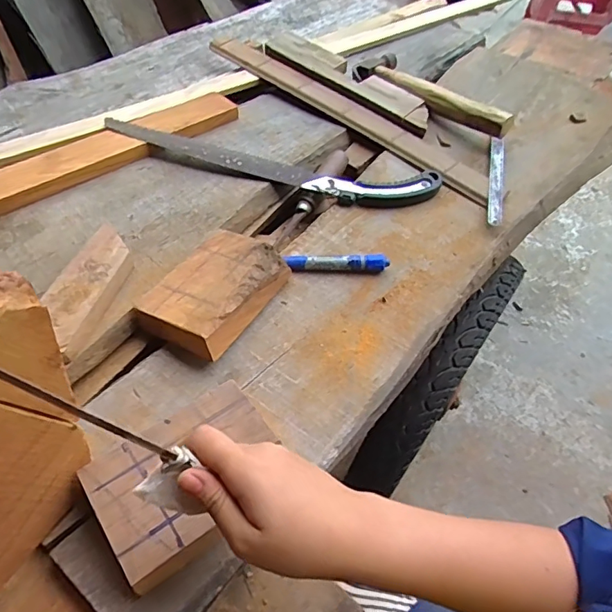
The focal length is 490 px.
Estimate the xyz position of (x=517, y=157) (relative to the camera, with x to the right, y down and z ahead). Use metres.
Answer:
(0.335, -0.235, 0.783)

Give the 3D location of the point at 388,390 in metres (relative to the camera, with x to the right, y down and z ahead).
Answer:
(0.088, 0.090, 0.526)

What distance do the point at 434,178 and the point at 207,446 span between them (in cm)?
54.3

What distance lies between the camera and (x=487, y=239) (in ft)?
2.200

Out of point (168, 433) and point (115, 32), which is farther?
point (115, 32)

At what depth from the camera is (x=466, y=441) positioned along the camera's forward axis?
120.5 centimetres

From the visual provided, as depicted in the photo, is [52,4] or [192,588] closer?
[192,588]

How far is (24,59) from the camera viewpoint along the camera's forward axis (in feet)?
4.181

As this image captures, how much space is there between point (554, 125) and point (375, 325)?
1.718 ft

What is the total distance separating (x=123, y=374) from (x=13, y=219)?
285 millimetres

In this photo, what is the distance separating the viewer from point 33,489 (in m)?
0.384

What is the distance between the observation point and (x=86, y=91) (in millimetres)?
850

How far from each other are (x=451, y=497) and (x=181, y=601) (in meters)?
0.860

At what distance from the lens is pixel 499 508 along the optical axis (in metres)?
1.126

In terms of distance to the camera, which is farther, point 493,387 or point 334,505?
point 493,387

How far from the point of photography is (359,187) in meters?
0.696

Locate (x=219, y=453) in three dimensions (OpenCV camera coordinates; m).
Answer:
(-0.054, 0.091, 0.305)

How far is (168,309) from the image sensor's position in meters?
0.521

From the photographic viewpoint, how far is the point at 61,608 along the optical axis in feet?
1.354

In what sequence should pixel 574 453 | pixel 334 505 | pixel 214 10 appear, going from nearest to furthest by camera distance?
1. pixel 334 505
2. pixel 574 453
3. pixel 214 10

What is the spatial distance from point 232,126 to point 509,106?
18.74 inches

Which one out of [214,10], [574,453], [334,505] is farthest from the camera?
[214,10]

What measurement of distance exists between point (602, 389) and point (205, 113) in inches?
47.13
